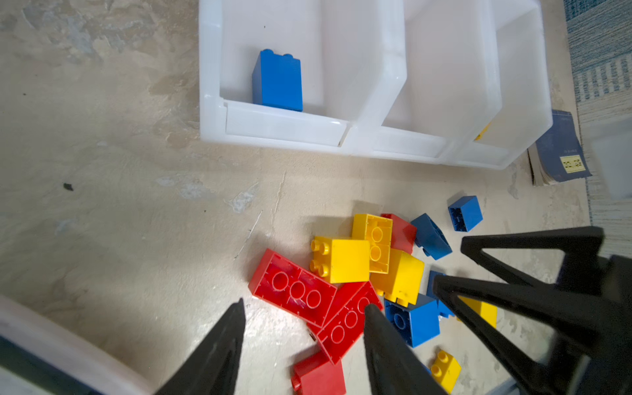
Direction to move the gripper sideways, away from the yellow brick @ (341, 255): left.
Considering the red lego @ (284, 284) and the blue lego @ (466, 214), the object closer to the gripper's fingertips is the red lego.
In distance from the camera, the yellow brick @ (341, 255) compared with the blue lego @ (466, 214) is closer.
